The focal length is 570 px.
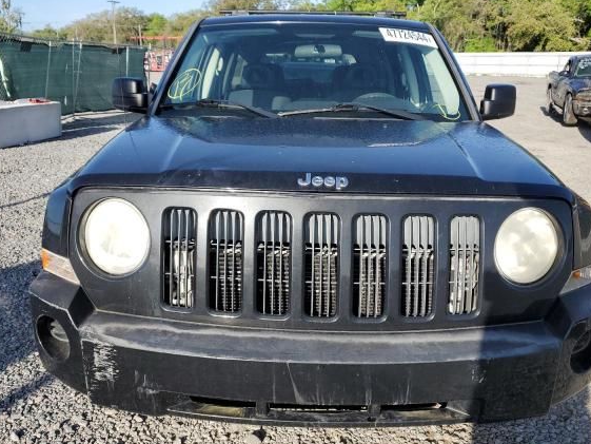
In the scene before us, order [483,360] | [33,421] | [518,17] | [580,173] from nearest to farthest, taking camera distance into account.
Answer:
1. [483,360]
2. [33,421]
3. [580,173]
4. [518,17]

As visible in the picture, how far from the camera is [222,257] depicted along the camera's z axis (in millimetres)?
1948

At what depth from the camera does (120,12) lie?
241 feet

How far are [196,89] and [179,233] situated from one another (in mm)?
1561

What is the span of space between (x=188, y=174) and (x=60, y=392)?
1.53 meters

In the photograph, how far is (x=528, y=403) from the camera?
1981 mm

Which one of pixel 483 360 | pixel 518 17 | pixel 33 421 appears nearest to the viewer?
pixel 483 360

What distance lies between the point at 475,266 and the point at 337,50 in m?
1.95

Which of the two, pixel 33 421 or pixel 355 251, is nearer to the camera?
pixel 355 251

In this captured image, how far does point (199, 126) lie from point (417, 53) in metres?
1.55

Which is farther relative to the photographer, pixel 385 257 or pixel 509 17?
pixel 509 17

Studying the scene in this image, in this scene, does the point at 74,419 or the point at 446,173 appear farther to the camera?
the point at 74,419

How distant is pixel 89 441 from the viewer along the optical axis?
2481 mm

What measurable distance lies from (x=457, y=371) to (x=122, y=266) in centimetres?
120

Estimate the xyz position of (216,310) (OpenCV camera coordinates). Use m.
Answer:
(-0.27, 0.31, 1.98)

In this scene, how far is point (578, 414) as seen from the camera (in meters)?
2.75

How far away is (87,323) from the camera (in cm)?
200

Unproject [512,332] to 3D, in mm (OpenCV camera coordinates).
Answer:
(752, 383, 1988)

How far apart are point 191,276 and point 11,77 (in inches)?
481

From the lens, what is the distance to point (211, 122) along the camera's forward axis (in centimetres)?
277

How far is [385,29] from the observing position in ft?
11.4

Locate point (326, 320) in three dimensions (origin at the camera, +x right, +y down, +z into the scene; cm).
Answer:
(10, 34, 196)

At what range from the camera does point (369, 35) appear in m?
3.47
